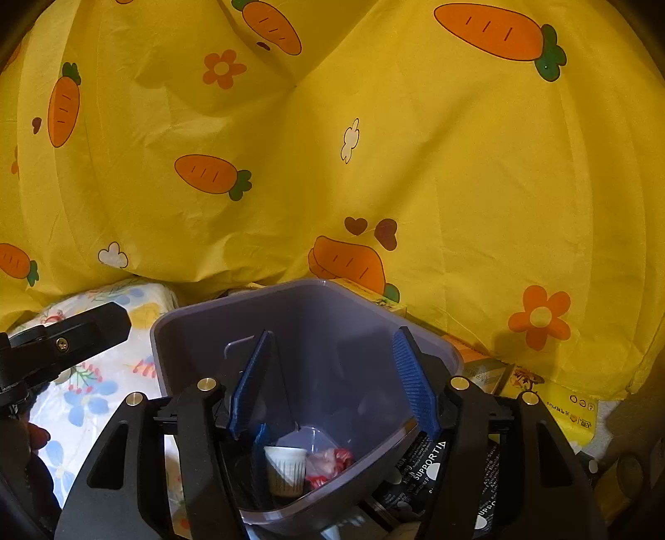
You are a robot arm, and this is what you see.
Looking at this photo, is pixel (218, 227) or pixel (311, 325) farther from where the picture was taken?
pixel (218, 227)
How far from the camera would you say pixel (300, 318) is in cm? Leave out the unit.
34.9
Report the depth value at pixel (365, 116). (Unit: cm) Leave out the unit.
32.1
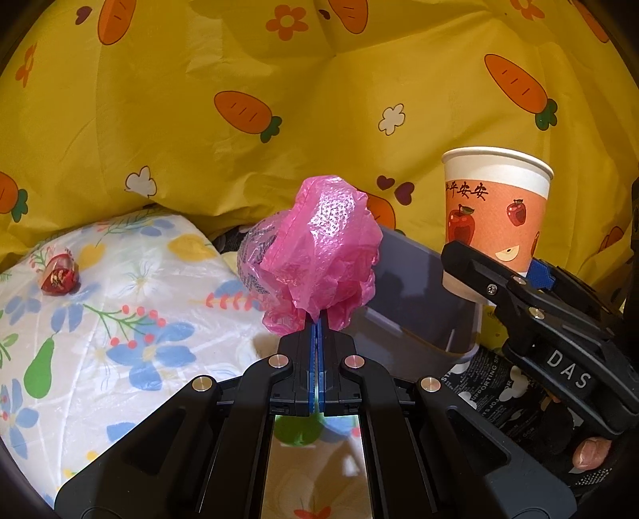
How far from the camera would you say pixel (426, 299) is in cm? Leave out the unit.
37.4
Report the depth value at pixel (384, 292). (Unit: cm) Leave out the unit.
41.9
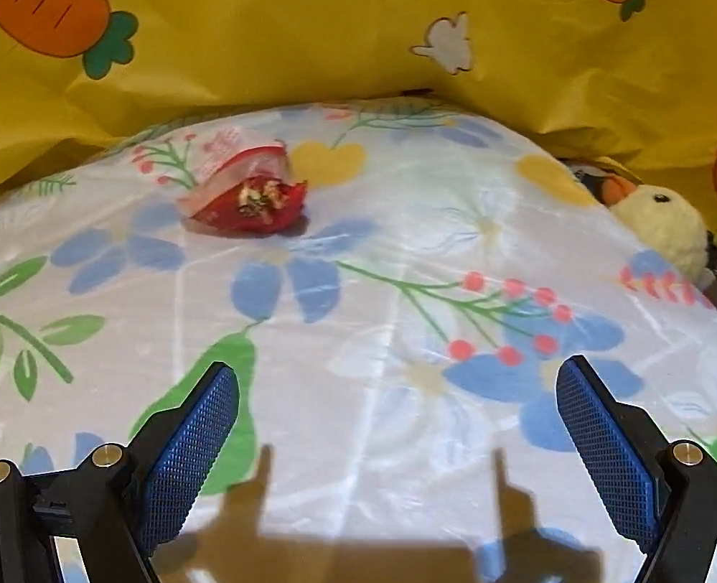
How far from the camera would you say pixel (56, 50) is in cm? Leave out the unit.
27.1
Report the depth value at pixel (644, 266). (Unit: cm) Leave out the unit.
25.6
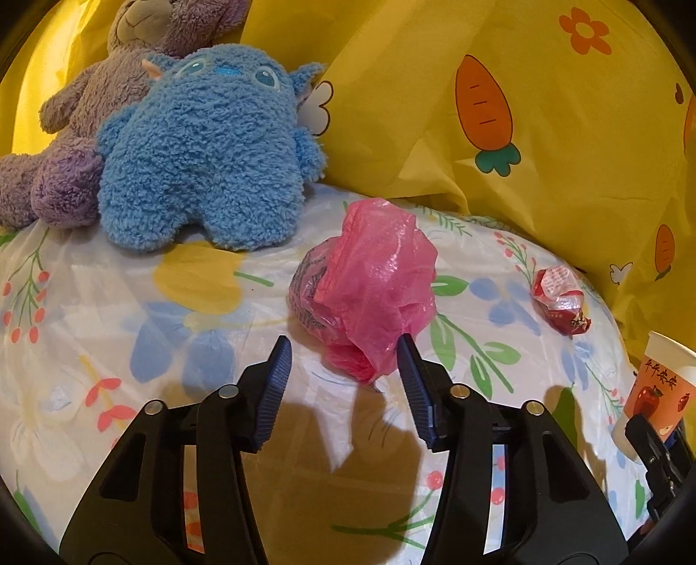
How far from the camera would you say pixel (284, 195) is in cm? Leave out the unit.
17.8
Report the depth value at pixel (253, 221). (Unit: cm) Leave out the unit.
17.2
